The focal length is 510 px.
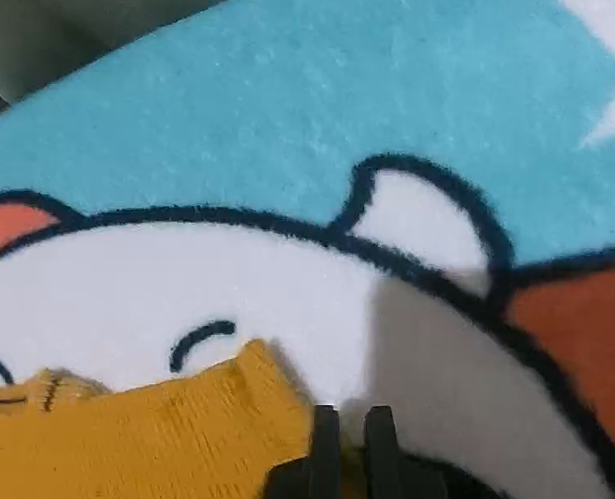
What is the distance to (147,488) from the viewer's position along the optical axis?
0.132 metres

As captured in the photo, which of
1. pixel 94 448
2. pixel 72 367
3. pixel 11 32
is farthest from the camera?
pixel 11 32

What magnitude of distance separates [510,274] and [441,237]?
0.078 feet

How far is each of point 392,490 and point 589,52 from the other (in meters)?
0.149

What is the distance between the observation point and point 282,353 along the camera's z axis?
156mm

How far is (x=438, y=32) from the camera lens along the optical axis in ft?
0.551

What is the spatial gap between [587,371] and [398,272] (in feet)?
0.204

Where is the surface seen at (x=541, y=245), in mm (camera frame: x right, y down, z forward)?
(66, -2, 134)

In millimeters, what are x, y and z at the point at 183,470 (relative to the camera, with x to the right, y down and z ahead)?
(-36, 62, 132)

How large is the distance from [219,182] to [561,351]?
0.127 m

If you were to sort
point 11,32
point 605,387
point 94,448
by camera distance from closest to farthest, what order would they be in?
1. point 605,387
2. point 94,448
3. point 11,32

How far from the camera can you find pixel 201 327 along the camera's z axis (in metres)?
0.167

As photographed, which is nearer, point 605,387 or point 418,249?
point 605,387

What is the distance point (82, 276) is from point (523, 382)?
0.169m

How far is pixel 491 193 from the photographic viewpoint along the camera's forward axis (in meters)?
0.144

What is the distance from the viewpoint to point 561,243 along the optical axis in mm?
132

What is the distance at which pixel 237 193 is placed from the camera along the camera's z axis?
0.177 metres

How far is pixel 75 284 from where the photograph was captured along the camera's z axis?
0.641 ft

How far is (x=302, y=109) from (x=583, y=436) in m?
0.141

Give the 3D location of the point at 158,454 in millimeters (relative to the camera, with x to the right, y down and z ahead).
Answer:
(-45, 60, 138)

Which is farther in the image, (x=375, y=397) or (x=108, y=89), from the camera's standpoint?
(x=108, y=89)

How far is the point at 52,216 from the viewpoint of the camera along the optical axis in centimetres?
21.1

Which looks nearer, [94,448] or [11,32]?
[94,448]
